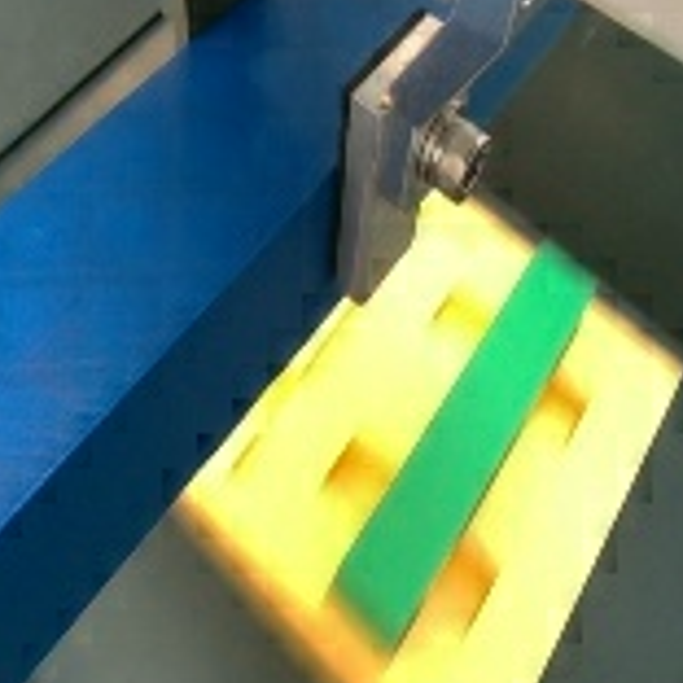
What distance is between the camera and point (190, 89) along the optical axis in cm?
14.0

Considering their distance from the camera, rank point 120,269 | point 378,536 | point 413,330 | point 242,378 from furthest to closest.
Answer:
point 413,330, point 378,536, point 242,378, point 120,269

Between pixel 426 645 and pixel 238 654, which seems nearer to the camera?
pixel 426 645

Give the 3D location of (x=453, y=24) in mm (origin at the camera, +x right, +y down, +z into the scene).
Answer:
(20, -43, 125)

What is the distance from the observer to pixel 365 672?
0.338 metres

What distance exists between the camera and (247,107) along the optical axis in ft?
0.453

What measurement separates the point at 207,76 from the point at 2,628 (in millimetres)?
90

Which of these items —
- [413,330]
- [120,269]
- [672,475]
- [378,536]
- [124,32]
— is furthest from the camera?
[124,32]

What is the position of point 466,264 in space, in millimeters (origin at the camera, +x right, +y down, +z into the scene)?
(78, -37, 450)

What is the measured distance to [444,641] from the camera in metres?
0.348

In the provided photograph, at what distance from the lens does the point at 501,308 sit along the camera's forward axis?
0.402 meters

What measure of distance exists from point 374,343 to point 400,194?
0.948ft

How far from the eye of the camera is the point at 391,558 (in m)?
0.334

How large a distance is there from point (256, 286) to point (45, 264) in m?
0.038

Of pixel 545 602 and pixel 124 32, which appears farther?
pixel 124 32

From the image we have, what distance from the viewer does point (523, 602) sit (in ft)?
1.184

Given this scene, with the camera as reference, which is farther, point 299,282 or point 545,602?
point 545,602

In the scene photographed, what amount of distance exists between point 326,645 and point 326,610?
0.013 m

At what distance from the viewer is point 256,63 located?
144mm

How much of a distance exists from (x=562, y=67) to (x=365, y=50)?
354 millimetres

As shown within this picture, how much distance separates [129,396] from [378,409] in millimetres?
298

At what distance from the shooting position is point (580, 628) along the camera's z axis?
41.4 centimetres

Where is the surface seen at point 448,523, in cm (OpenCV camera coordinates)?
(5.1, 6.7, 34.4)
